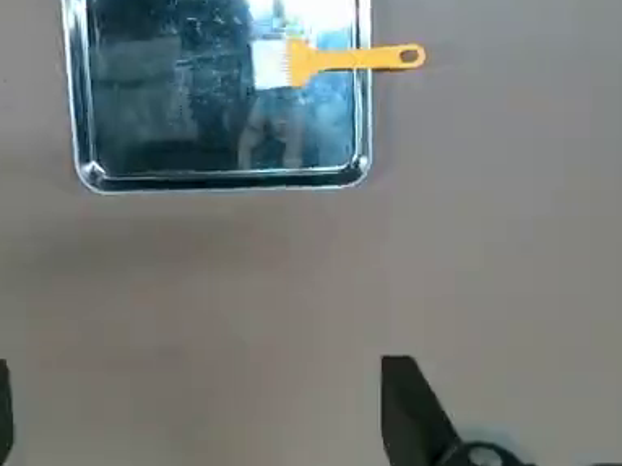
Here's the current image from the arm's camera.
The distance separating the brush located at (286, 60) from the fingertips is 42.3 cm.
